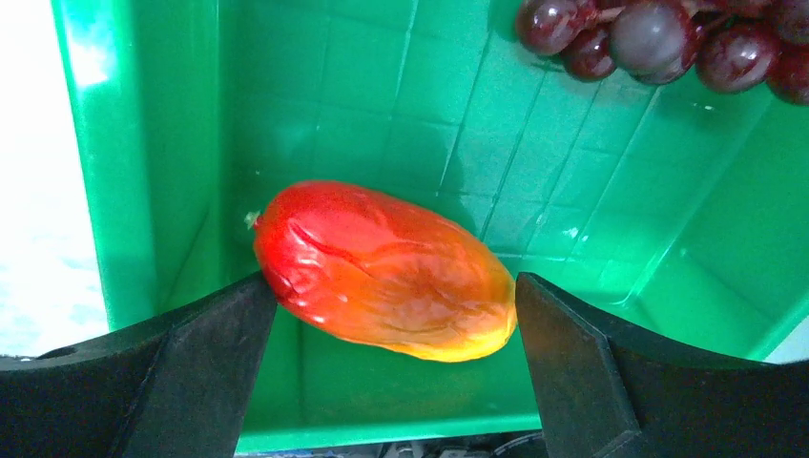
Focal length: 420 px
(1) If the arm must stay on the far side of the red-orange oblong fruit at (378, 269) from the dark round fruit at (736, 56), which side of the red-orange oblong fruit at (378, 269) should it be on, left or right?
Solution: left
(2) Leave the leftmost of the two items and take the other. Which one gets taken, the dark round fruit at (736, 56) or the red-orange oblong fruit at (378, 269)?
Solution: the dark round fruit
